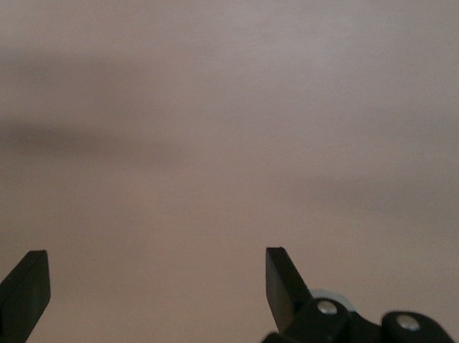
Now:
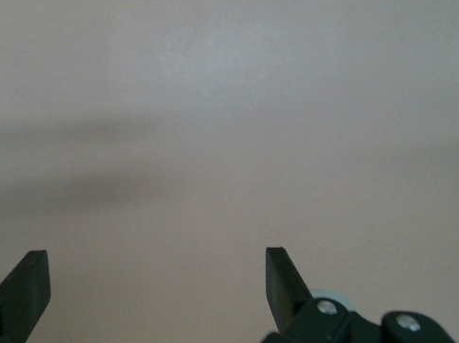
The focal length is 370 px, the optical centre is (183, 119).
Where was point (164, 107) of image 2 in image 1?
[328, 65]
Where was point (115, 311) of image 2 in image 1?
[203, 285]
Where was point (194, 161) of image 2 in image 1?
[342, 138]
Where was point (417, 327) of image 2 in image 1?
on the gripper
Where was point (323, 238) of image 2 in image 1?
[452, 254]
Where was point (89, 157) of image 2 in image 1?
[224, 105]
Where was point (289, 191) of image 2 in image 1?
[434, 195]
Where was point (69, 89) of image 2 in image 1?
[221, 15]
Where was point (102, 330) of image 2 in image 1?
[182, 302]
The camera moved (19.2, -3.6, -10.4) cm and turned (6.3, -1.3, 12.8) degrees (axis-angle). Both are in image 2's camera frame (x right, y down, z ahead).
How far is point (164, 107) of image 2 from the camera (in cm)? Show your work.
In image 1: (328, 65)
Lens distortion: small
With the camera's turn undone = (328, 65) rotated by (-6.3, 1.3, -12.8) degrees = (324, 74)
Parallax in x = 324 - 164 = 160 px
Pixels from centre = 324 - 183 = 141 px
Depth = (focal length × move right - pixels from centre × move ahead) / parallax = (370 × 19.2 - 141 × (-10.4)) / 160 = (7104 - (-1466.4)) / 160 = 8570.4 / 160 = 53.6 cm
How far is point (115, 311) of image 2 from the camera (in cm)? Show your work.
In image 1: (203, 285)
Lens distortion: small
With the camera's turn undone = (203, 285) rotated by (-6.3, 1.3, -12.8) degrees = (256, 327)
Parallax in x = 256 - 115 = 141 px
Pixels from centre = 256 - 183 = 73 px
Depth = (focal length × move right - pixels from centre × move ahead) / parallax = (370 × 19.2 - 73 × (-10.4)) / 141 = (7104 - (-759.2)) / 141 = 7863.2 / 141 = 55.8 cm
